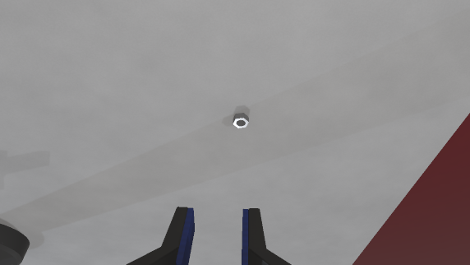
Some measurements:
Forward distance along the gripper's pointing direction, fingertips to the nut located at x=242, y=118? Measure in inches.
3 inches or so.
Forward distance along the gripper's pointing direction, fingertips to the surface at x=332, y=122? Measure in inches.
4 inches or so.
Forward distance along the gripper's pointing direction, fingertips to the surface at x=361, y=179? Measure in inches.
5 inches or so.
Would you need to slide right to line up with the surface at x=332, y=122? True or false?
True
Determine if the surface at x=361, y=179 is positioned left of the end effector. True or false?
False
